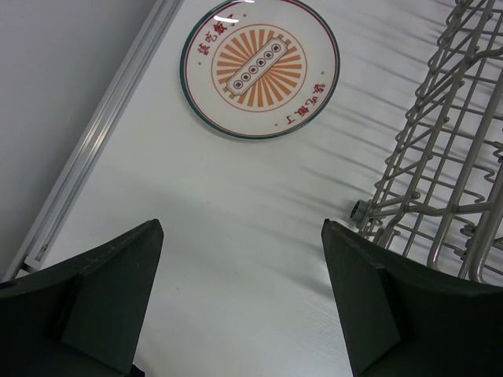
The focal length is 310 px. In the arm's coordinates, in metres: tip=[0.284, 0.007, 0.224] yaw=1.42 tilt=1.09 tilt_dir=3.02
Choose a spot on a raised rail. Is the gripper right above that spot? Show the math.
Raised rail: at (103, 133)
Spot straight below the gripper: (257, 245)
Error right in the image ≈ -0.213 m
Error up in the image ≈ 0.155 m
Image right, in the arm's axes = (cos(yaw), sin(yaw)) = (cos(1.42), sin(1.42)) = (0.150, 0.989)
Image up, in the arm's axes = (-sin(yaw), cos(yaw)) = (-0.989, 0.150)
Move = error right × image right + error up × image up = -0.213 × (0.150, 0.989) + 0.155 × (-0.989, 0.150) = (-0.185, -0.187) m
New position = tip + move = (0.284, 0.007) + (-0.185, -0.187) = (0.099, -0.180) m
Distance to move = √((-0.185)² + (-0.187)²) = 0.263 m
Lined up (within 0.02 m)? 0.263 ≥ 0.02, so no
